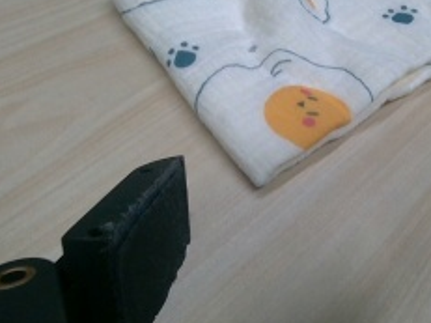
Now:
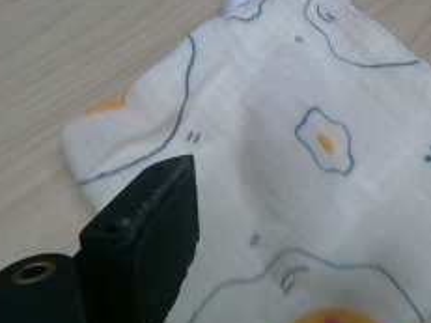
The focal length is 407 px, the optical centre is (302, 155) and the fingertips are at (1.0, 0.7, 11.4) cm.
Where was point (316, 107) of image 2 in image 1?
out of view
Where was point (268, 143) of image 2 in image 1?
out of view
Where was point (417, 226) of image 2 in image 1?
[373, 51]
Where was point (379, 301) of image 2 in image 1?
[342, 85]
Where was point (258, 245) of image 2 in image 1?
[255, 51]
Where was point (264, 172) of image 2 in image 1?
[262, 7]
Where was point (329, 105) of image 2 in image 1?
out of view
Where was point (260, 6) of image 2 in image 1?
out of view
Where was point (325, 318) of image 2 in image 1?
[302, 89]
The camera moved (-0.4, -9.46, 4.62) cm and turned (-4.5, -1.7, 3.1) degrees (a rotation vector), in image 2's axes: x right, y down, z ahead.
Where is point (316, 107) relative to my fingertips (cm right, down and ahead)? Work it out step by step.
In image 1: out of view, so can't triangulate
Depth ≈ 16.9 cm
Right of the camera = (x − centre x) × depth ÷ focal length = (316 − 302) × 16.9 ÷ 407 = 0.6 cm
Down from the camera = (y − centre y) × depth ÷ focal length = (107 − 155) × 16.9 ÷ 407 = -2.0 cm
Offset = (right, down, depth) − fingertips = (0.6, -2.0, 16.9) − (1.0, 0.7, 11.4) = (-0.4, -2.7, 5.5) cm
Would the fingertips close on that exact spot? no
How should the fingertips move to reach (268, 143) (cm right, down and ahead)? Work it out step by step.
In image 1: out of view, so can't triangulate
Depth ≈ 15.7 cm
Right of the camera = (x − centre x) × depth ÷ focal length = (268 − 302) × 15.7 ÷ 407 = -1.3 cm
Down from the camera = (y − centre y) × depth ÷ focal length = (143 − 155) × 15.7 ÷ 407 = -0.5 cm
Offset = (right, down, depth) − fingertips = (-1.3, -0.5, 15.7) − (1.0, 0.7, 11.4) = (-2.3, -1.2, 4.3) cm
Would the fingertips close on that exact spot? no
